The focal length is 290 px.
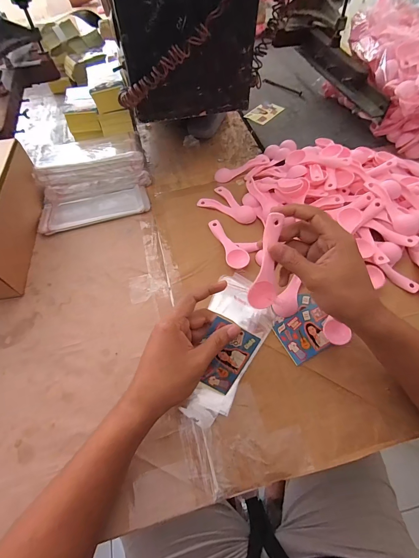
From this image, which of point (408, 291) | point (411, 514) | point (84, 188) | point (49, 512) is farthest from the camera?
point (411, 514)

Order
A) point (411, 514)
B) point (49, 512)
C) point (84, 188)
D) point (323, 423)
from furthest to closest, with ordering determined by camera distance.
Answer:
1. point (411, 514)
2. point (84, 188)
3. point (323, 423)
4. point (49, 512)

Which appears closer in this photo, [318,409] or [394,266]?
[318,409]

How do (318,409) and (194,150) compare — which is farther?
(194,150)

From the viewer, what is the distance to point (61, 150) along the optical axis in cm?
54.9

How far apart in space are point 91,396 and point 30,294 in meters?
0.197

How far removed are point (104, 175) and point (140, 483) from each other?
48.9 cm

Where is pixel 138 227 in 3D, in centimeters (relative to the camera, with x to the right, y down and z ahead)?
(-12.6, -9.1, 50.5)

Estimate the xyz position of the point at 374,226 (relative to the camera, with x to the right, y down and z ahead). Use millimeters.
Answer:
(268, -86, 464)

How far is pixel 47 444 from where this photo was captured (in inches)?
13.22

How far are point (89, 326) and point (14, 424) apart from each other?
5.60 inches

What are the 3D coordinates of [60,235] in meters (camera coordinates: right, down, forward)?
(-0.264, -0.077, 0.507)

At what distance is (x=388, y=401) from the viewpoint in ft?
1.213

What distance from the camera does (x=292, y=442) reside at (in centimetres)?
34.3

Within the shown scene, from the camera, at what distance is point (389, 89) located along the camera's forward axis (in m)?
0.537

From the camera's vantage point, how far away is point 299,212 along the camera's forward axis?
0.314 metres

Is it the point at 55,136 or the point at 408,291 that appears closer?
the point at 408,291

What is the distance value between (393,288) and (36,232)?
0.594m

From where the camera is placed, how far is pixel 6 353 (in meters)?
0.392

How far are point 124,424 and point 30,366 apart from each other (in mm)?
189

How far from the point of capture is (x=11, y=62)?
620 millimetres

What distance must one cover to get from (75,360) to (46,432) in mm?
87

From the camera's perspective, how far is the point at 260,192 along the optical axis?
51.2cm
